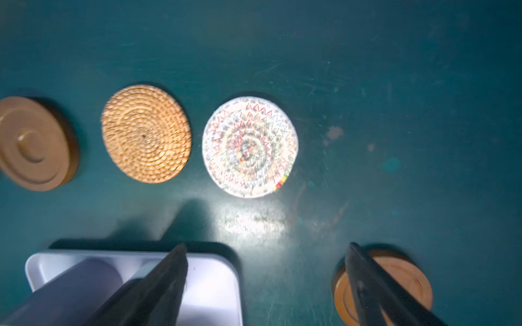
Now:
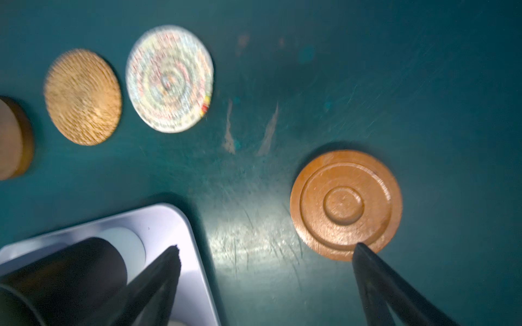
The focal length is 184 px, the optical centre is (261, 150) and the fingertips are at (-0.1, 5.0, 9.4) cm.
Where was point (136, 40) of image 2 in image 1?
[224, 101]
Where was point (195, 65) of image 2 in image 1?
[281, 143]
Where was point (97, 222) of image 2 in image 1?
[145, 256]
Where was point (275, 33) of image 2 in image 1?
[368, 137]
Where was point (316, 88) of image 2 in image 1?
[390, 196]
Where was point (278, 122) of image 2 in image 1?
[344, 214]
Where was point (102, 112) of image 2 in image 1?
[166, 156]
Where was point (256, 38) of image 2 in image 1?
[349, 136]
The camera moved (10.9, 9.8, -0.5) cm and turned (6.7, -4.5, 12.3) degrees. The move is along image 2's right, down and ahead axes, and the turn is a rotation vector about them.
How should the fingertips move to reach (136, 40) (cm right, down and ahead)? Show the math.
Same point in image 1: (224, 101)
Lens distortion: small
Without the rotation = (224, 101) rotated by (-6.7, 4.5, -12.3) degrees = (232, 131)
Parallax in x = 232 − 136 = 96 px
Pixels from centre = 232 − 261 = -29 px
Depth = (focal length × move right − pixels from centre × move ahead) ÷ parallax = (184 × 10.9 − (-29) × (-0.5)) ÷ 96 = (2005.6 − 14.5) ÷ 96 = 1991.1 ÷ 96 = 20.7 cm
Right of the camera ≈ -14.2 cm
Down from the camera ≈ -11.6 cm
From the fingertips = (right, down, depth) − fingertips = (-14.2, -11.6, 20.7) − (-0.1, 5.0, 9.4) = (-14.1, -16.6, 11.3) cm
Would the fingertips close on that exact spot? no
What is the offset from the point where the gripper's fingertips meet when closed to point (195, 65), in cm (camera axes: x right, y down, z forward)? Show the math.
Same point in image 1: (281, 143)
Lens distortion: small
Without the rotation = (281, 143) rotated by (-6.7, 4.5, -12.3) degrees = (296, 159)
Parallax in x = 296 − 195 = 101 px
Pixels from centre = 296 − 261 = 35 px
Depth = (focal length × move right − pixels from centre × move ahead) ÷ parallax = (184 × 10.9 − 35 × (-0.5)) ÷ 101 = (2005.6 − (-17.5)) ÷ 101 = 2023.1 ÷ 101 = 20.0 cm
Right of the camera ≈ -7.3 cm
Down from the camera ≈ -8.7 cm
From the fingertips = (right, down, depth) − fingertips = (-7.3, -8.7, 20.0) − (-0.1, 5.0, 9.4) = (-7.2, -13.7, 10.6) cm
Would the fingertips close on that exact spot? no
